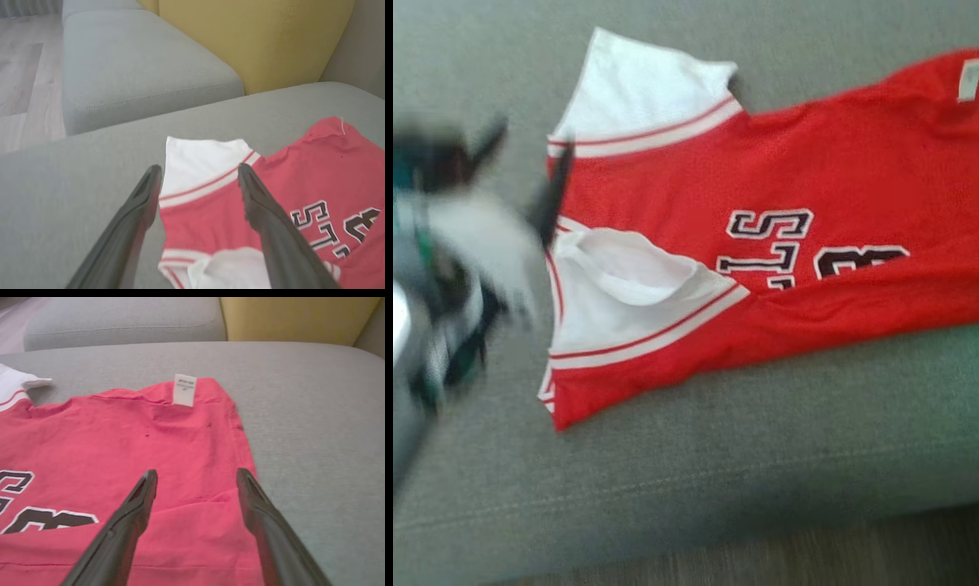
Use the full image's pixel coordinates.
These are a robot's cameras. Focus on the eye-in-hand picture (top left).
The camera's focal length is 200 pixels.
> Tell me how far into the scene the yellow back cushion at (263,40) sits, measured from the camera. No need to be exact.
23 in
> Pick the farther one: the garment at (322,169) or pixel (304,123).
pixel (304,123)
> Need depth of pixel (214,146) from the camera. No need to be exact.
13 in
> what is distance of pixel (138,126) to the camera
No need to be exact.
15 in
> how far is it the yellow back cushion at (263,40) to the garment at (322,169)
No need to be exact.
19 in
> How far is pixel (304,123) away from pixel (214,146)? No need to be exact.
9 in
> In terms of distance to the camera, which is greater: pixel (57,89) or pixel (214,51)?
pixel (57,89)
> Which would the camera see as farther away: pixel (152,14) or pixel (182,153)?
pixel (152,14)
